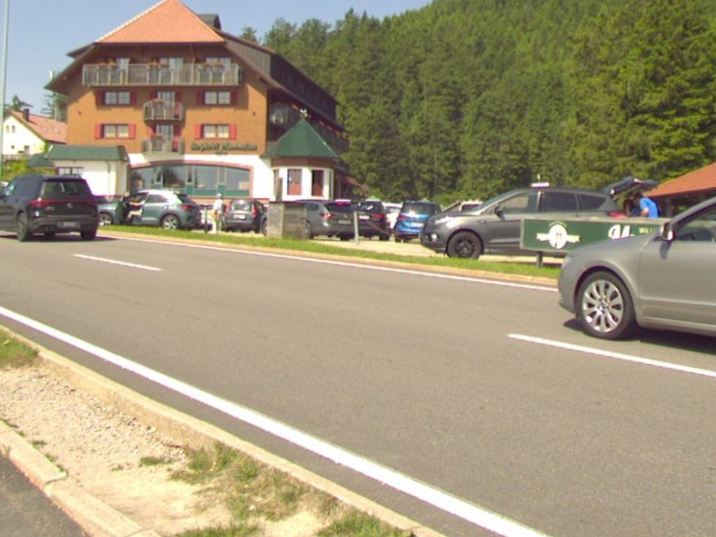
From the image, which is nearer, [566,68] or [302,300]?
[302,300]

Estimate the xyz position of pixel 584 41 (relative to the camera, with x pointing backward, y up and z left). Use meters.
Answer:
(-73.91, 18.56, -19.09)

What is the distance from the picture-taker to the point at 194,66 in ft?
252

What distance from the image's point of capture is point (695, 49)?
62.1 m

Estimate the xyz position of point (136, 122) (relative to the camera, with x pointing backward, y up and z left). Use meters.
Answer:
(-78.84, 12.47, 19.47)

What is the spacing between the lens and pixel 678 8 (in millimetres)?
64463

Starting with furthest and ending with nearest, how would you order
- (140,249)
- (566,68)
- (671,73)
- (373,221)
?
1. (566,68)
2. (671,73)
3. (373,221)
4. (140,249)

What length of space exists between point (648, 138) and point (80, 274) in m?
53.4

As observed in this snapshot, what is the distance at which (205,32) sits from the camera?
76.2 meters

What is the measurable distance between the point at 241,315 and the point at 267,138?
69.6m

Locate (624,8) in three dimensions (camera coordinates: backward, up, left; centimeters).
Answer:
(-6824, 1977, -2090)

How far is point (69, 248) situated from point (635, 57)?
170ft

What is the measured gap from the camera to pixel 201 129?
7792cm

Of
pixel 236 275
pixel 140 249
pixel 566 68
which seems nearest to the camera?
pixel 236 275

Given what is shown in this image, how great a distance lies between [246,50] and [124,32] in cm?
1059

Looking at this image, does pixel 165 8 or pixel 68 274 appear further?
pixel 165 8

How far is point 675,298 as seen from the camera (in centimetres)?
768

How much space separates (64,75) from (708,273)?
7787 centimetres

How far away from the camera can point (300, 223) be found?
21.0 metres

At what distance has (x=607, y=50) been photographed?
2640 inches

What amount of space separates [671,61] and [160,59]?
4298 cm

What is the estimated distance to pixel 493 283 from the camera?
13.6 m

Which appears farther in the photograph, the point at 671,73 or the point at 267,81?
the point at 267,81
